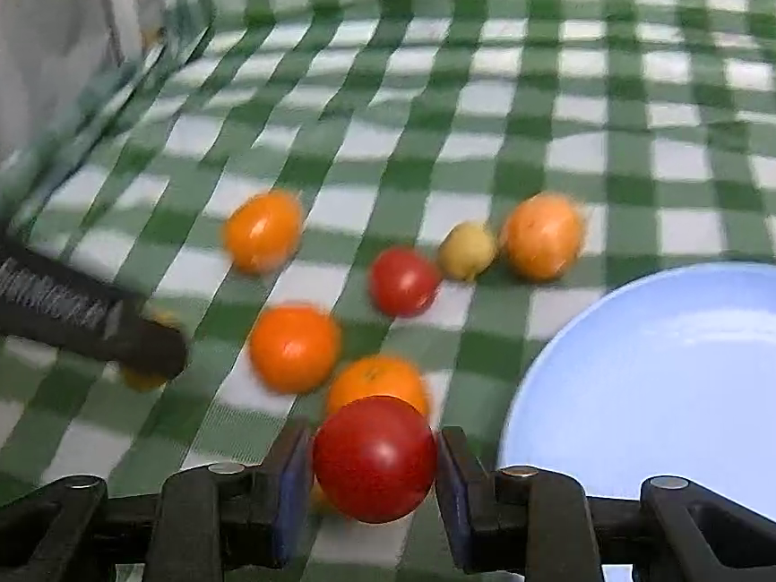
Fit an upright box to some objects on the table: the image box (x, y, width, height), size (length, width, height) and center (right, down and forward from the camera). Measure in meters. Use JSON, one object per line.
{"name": "orange fruit", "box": [501, 193, 85, 89], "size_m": [0.036, 0.030, 0.022], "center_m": [0.072, -0.024, 0.305]}

